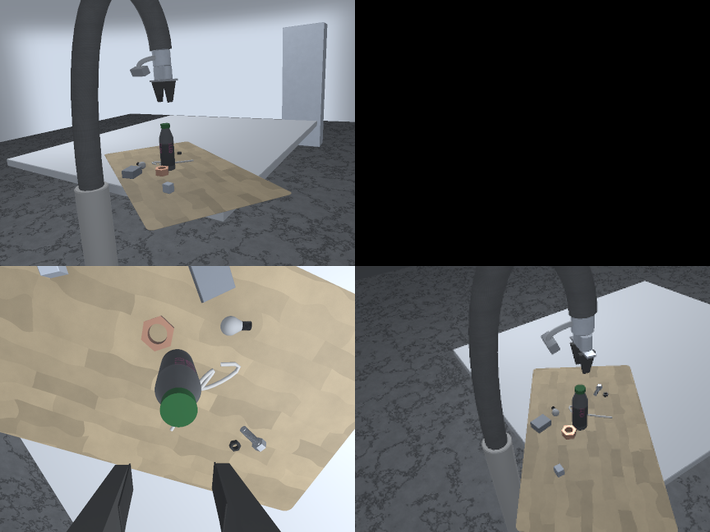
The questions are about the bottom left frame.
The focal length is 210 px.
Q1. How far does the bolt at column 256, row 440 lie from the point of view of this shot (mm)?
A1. Approximately 340 mm.

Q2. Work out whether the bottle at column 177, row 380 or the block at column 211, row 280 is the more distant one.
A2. The block, by depth.

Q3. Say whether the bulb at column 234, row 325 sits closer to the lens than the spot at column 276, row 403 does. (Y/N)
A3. Y

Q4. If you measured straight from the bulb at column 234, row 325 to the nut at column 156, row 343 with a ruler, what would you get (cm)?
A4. That's roughly 10.0 cm.

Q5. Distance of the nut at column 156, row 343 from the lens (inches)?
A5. 10.8 in.

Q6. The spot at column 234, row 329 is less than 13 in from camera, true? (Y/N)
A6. Y

